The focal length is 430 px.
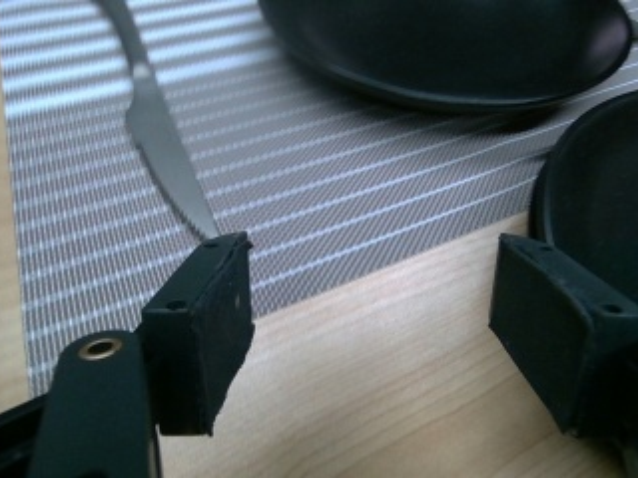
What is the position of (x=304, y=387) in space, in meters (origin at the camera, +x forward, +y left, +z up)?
(0.139, 0.005, -0.048)

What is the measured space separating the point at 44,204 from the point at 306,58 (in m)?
0.132

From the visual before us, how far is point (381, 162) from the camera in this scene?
0.201 metres

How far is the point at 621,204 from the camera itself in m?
0.162

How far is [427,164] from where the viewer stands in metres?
0.202

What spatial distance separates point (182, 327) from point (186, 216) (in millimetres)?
114

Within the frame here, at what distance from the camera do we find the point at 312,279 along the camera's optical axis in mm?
163

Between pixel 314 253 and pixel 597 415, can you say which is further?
pixel 314 253

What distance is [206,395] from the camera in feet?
0.243

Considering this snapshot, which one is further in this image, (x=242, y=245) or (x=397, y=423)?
(x=397, y=423)

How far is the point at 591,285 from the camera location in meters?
0.074

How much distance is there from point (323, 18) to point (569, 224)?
19.0 centimetres

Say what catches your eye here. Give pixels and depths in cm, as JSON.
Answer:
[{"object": "knife", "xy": [162, 140], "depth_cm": 20.3}]

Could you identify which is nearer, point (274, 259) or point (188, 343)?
point (188, 343)

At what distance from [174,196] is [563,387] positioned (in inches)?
6.19

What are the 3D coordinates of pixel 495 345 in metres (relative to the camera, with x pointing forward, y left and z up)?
(0.149, -0.062, -0.037)

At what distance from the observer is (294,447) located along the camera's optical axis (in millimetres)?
129

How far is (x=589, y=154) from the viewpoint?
163 millimetres
